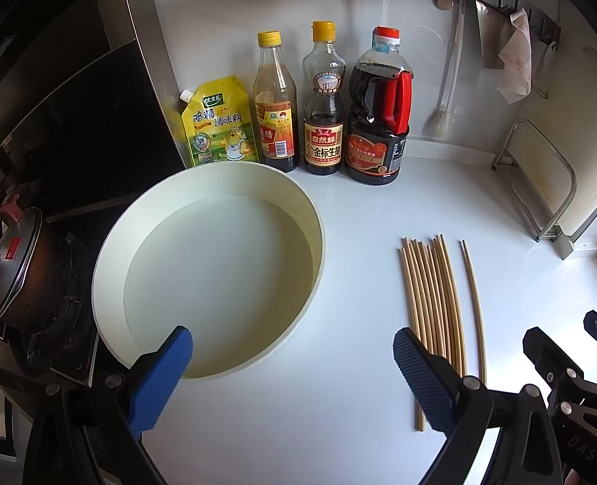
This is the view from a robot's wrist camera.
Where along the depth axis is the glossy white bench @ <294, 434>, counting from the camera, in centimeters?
Roughly 20.1cm
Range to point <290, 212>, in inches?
Roughly 13.2in
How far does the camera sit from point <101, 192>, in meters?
Roughly 0.412m
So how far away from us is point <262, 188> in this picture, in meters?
Roughly 0.345m
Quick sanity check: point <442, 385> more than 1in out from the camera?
Yes
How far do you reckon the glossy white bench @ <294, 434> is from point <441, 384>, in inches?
Roughly 8.3in
